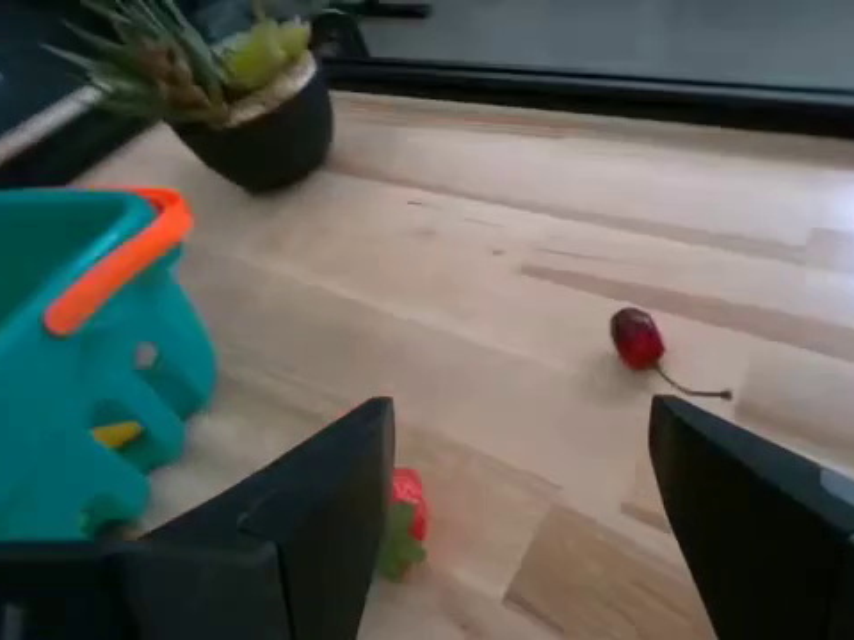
Lateral offset, tool tip to the smaller potted plant at [225, 80]? Tell me briefly. 6.4 inches left, approximately.
which direction should the robot hand go, and how much, to face the red strawberry at [406, 507] straight on
Tell me briefly. You'd go 1.3 inches left and 2.6 inches down.
Looking through the gripper camera, what's the vertical distance between the gripper's aim line and the smaller potted plant at [225, 80]? Tell me briefly. Moving 2.7 inches up aligns it.
I want to know how far the red strawberry at [406, 507] is from the camera. Tell me briefly. Depth: 7.3 inches.
